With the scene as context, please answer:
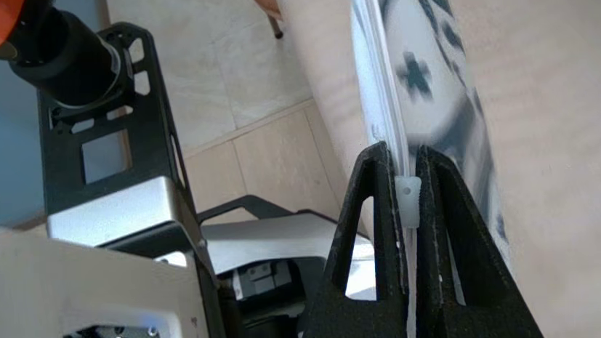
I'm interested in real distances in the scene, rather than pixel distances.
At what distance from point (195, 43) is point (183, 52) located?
47 mm

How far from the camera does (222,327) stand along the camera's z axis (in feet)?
1.668

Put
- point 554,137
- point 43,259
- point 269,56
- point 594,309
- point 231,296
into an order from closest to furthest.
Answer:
1. point 594,309
2. point 554,137
3. point 43,259
4. point 231,296
5. point 269,56

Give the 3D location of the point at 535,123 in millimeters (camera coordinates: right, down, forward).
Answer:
(140, -27, 263)

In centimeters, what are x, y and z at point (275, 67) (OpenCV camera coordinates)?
(-6.4, -28.4, 133.2)

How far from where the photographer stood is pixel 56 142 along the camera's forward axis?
0.588 meters

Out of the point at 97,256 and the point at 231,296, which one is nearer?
the point at 97,256

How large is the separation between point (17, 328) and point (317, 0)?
27.6 cm

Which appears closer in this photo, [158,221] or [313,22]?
[313,22]

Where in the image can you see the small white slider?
(408,191)

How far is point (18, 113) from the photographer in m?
1.035

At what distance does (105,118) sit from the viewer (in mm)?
587

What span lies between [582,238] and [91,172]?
520mm

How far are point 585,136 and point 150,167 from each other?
438 mm

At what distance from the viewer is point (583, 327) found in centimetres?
21.7

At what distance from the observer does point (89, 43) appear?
53.8 centimetres

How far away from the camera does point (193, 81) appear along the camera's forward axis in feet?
4.656

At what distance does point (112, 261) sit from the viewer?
1.229 ft
